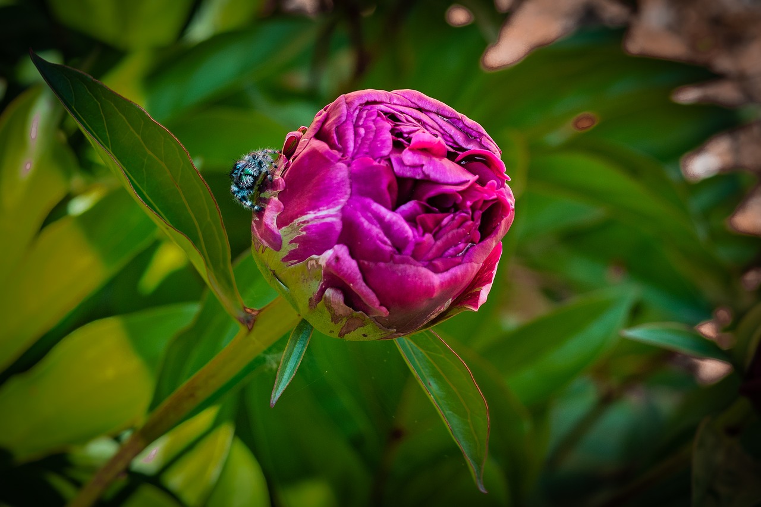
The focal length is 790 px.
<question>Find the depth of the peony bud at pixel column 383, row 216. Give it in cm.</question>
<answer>Estimated at 13.6 cm.</answer>
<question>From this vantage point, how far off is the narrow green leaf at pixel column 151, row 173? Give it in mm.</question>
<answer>It's about 161 mm away.</answer>
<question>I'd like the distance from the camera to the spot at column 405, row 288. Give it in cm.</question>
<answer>Somewhere near 13.7 cm.</answer>
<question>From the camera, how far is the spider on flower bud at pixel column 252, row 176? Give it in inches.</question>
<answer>6.1 in from the camera.</answer>
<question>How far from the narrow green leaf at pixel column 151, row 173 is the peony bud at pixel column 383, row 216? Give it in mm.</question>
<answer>approx 54 mm</answer>
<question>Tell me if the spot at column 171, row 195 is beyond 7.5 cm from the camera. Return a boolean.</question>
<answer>true</answer>
